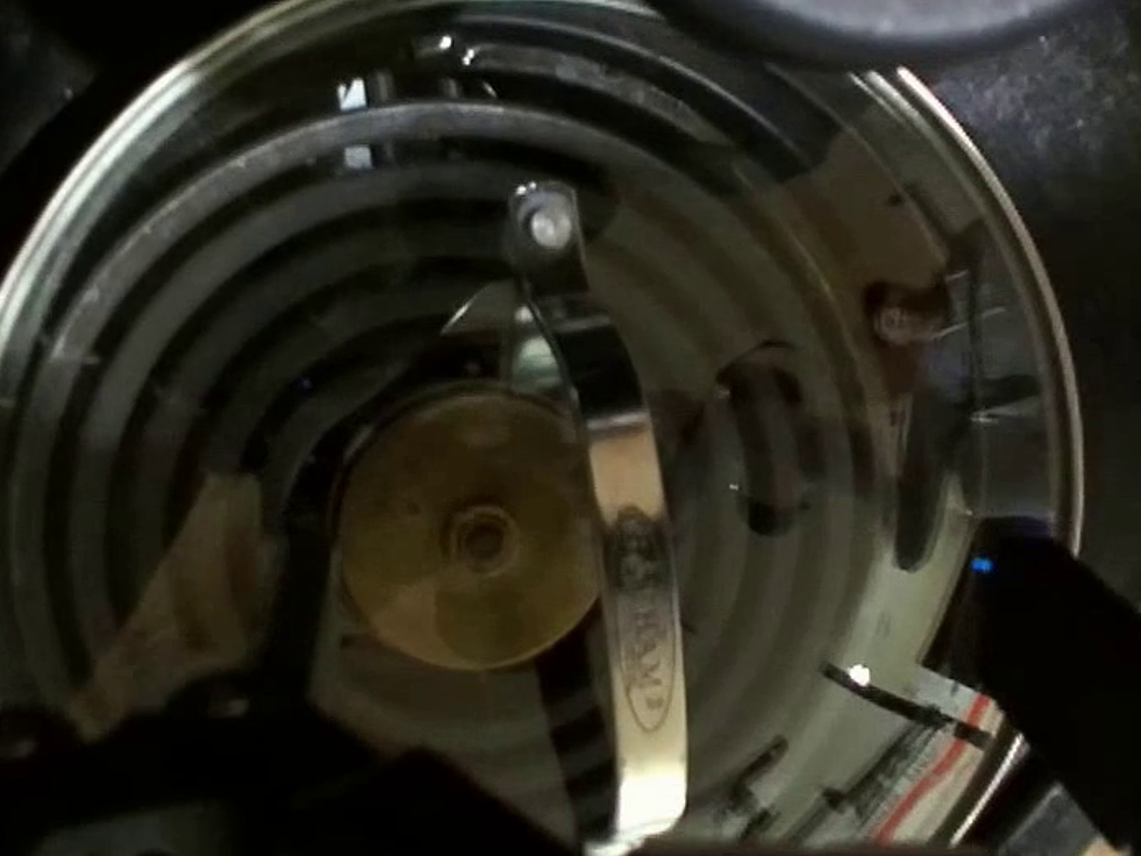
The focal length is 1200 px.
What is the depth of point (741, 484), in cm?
26.6
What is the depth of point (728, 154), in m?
0.250
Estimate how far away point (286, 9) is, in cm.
22.2
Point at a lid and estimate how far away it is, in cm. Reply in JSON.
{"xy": [490, 333], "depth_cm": 25.0}
